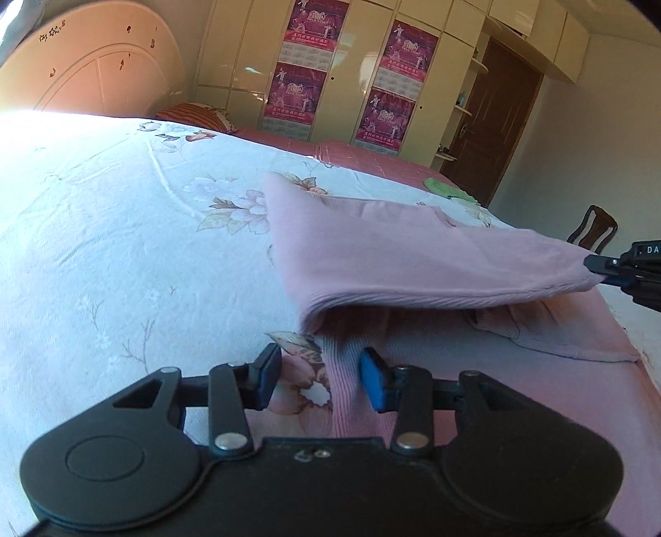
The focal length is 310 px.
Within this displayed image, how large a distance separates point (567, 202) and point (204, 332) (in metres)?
3.22

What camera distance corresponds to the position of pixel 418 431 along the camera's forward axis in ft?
0.20

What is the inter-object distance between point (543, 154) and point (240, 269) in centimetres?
353.9

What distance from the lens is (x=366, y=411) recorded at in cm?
13.5

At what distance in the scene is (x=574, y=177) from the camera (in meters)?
2.07

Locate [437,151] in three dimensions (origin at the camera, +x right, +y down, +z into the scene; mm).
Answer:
(1044, -1182, 2511)

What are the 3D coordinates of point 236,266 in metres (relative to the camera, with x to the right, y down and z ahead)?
(-0.056, -0.009, 0.194)

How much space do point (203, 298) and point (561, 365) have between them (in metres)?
0.28

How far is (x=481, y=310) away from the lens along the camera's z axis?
0.716ft

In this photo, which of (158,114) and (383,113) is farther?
(383,113)

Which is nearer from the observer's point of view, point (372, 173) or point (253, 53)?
point (372, 173)

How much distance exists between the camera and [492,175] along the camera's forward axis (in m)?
2.98

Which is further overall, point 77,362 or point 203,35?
point 203,35

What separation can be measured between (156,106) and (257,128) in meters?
0.95

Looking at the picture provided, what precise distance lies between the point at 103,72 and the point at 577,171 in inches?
136.26

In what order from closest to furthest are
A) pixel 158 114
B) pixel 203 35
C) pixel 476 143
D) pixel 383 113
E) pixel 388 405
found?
pixel 388 405
pixel 158 114
pixel 203 35
pixel 383 113
pixel 476 143

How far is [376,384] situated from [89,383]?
12.4 centimetres

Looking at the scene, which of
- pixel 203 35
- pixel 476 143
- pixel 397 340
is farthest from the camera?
pixel 476 143

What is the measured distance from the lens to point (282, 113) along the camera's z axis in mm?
2060

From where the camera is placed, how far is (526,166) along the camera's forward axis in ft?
8.90

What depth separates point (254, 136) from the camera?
5.323 feet

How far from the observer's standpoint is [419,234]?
28.0cm

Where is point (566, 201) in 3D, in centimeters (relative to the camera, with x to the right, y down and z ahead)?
(231.6, -75.5, 218.7)
